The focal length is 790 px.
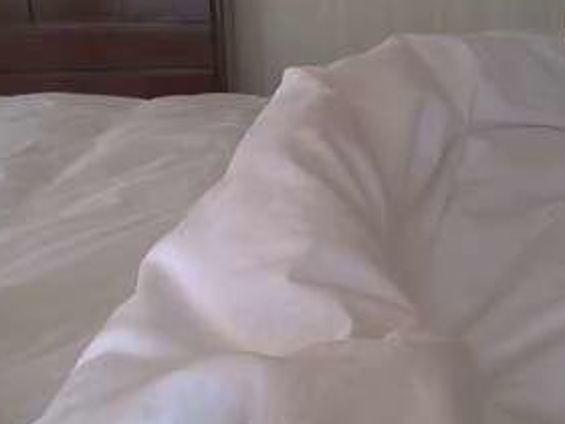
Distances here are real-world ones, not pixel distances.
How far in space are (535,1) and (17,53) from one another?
225.4 centimetres

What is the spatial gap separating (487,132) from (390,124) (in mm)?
199

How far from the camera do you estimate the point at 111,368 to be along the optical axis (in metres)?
0.356

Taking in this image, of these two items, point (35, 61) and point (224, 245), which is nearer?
point (224, 245)

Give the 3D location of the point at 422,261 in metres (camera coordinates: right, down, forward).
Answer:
(0.099, 0.035, 0.551)

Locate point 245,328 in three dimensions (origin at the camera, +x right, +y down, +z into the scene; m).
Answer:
(-0.016, 0.052, 0.349)

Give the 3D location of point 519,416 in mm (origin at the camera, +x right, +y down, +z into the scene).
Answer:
(131, 113, 423)

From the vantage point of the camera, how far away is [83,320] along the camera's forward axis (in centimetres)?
72.3

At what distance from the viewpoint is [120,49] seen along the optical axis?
10.655 feet

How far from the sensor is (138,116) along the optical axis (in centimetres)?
153.4

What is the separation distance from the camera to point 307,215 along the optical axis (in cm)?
35.6

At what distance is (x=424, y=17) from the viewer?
3.629 metres

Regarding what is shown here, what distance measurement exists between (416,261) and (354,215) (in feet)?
0.654

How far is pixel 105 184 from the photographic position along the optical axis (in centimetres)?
111.0

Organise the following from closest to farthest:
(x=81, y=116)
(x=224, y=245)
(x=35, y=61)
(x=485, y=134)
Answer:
(x=224, y=245) < (x=485, y=134) < (x=81, y=116) < (x=35, y=61)

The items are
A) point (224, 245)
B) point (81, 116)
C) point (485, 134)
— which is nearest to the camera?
point (224, 245)

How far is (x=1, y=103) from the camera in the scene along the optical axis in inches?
65.37

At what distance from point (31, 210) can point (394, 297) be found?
79.0 cm

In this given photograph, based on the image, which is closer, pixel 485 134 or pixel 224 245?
pixel 224 245

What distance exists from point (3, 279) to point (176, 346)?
0.494 meters

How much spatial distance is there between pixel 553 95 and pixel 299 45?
2.880 meters

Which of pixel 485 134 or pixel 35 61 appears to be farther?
pixel 35 61

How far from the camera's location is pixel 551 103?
87.8 cm
